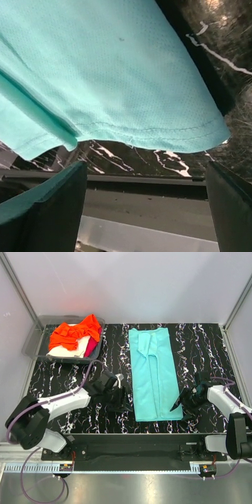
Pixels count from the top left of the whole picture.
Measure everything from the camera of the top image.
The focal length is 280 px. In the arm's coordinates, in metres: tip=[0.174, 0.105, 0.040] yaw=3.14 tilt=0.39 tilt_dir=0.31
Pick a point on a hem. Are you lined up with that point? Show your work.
Hem: at (153, 140)
Spot straight below the gripper: (156, 142)
Error right in the image ~ -0.002 m
Error up in the image ~ -0.001 m
Image right, in the arm's axes = (cos(yaw), sin(yaw)) = (cos(3.14), sin(3.14)) = (-1.000, 0.002)
Image up, in the arm's axes = (-sin(yaw), cos(yaw)) = (-0.002, -1.000)
Move = error right * image right + error up * image up = -0.002 * (-1.000, 0.002) + (-0.001) * (-0.002, -1.000) = (0.002, 0.001) m
New position = tip + move = (0.174, 0.105) + (0.002, 0.001) = (0.176, 0.106) m
Distance to move = sqrt(0.002**2 + 0.001**2) = 0.002 m
Lined up (within 0.02 m)? 0.002 < 0.02, so yes
